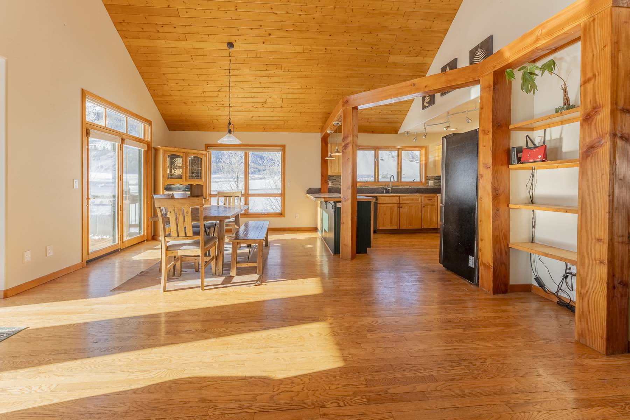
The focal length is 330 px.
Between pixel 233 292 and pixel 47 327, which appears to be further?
pixel 233 292

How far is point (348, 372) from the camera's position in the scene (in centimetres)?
189

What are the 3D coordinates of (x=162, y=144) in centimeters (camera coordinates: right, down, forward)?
(-344, -147, 739)

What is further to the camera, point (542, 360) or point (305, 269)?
point (305, 269)

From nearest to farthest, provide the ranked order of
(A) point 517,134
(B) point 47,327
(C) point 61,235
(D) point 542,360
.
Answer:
(D) point 542,360 → (B) point 47,327 → (A) point 517,134 → (C) point 61,235

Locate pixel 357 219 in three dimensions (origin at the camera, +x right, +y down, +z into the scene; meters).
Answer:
(0.69, 0.15, 5.31)

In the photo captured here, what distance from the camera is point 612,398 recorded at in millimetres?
1665

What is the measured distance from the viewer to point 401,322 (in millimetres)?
2615

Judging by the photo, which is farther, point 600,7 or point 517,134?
point 517,134

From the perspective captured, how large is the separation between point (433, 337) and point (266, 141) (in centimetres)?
650

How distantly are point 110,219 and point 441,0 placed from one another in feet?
20.6

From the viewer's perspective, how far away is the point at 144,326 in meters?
2.54

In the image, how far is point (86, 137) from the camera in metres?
4.47

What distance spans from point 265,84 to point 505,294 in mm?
5346

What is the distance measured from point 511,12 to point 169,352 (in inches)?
199

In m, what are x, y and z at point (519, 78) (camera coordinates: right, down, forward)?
(2.06, -1.33, 3.31)

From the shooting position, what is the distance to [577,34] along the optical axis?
236 centimetres

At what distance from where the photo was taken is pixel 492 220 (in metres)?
3.32

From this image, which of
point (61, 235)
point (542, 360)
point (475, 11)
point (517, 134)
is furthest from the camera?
point (475, 11)

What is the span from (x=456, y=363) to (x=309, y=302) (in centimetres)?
143

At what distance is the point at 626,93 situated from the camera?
2078mm

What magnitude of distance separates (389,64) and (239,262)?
14.5ft

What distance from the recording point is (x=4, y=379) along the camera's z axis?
1.82m
